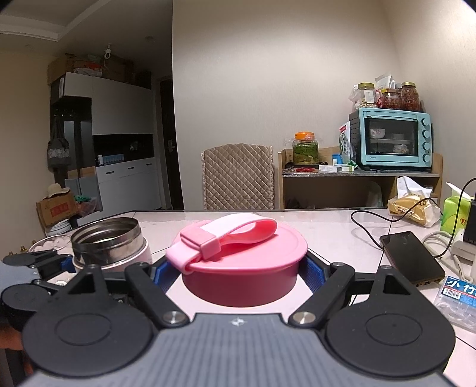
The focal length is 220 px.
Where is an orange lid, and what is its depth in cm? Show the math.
Position in the image: (301, 135)
Opposite edges: (294, 135), (314, 135)
Size in the image = 314 - 294 = 20 px
Real size ≈ 10.8 cm
Distance = focal length * real size / size in the image = 220 * 10.8 / 20 = 118.8 cm
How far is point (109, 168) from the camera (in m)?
2.206
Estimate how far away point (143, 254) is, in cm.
18.4
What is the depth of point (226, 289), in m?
0.106
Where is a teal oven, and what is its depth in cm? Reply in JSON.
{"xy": [389, 139], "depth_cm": 91.2}
